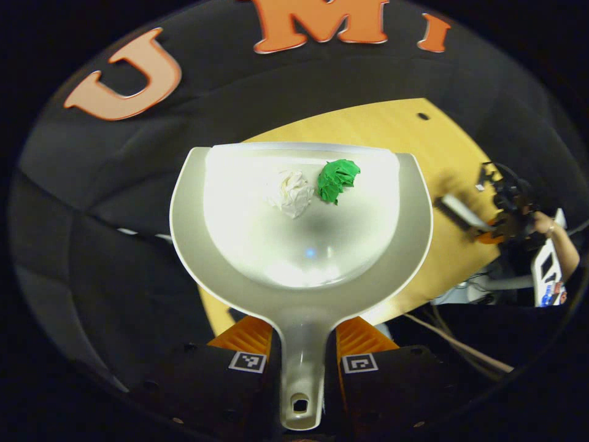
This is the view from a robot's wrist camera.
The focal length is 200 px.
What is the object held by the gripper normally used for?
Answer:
Collecting swept-up debris
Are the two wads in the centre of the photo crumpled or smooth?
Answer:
They are crumpled.
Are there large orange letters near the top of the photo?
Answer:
Yes, there are large orange letters near the top of the photo.
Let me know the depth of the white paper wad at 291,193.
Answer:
Approx. 153mm
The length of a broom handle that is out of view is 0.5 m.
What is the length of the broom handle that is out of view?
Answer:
The broom handle is 0.5 m long.
